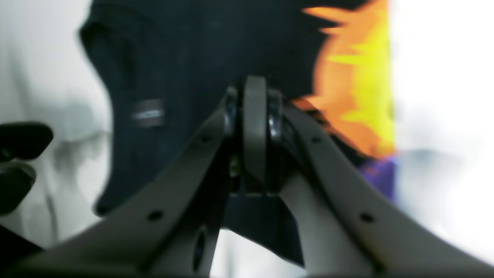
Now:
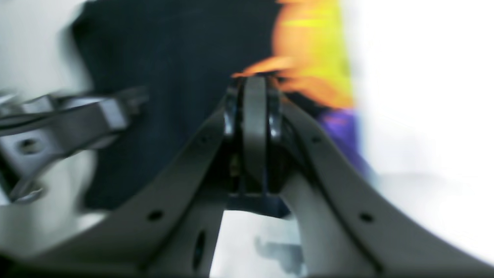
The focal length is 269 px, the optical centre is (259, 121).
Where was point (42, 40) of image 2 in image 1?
[50, 35]
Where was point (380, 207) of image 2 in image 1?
on the gripper
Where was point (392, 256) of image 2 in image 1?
on the gripper
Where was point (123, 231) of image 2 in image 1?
on the gripper
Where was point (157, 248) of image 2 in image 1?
on the gripper
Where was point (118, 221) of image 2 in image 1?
on the gripper
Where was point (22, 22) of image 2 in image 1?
[29, 14]
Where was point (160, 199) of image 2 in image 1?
on the gripper
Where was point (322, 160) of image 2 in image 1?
on the gripper
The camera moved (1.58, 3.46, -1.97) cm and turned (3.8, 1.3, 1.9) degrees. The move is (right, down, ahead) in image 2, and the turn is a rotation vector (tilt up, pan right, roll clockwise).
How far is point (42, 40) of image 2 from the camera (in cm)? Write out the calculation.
Match in image 1: (50, 35)
Lens distortion: small
Without the rotation = (50, 35) rotated by (-3.8, -1.3, -1.9) degrees = (41, 60)
Disparity in y = 60 - 40 = 20 px
Pixels from centre = 60 - 121 = -61 px
Depth = (focal length · move down - pixels from centre · move ahead) / disparity = (269 · 3.46 - (-61) · (-1.97)) / 20 = (930.74 - 120.17) / 20 = 810.57 / 20 = 40.5 cm
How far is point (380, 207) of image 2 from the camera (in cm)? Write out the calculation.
Match in image 1: it moves with the camera, so can't triangulate
Depth by eye ≈ 6.2 cm
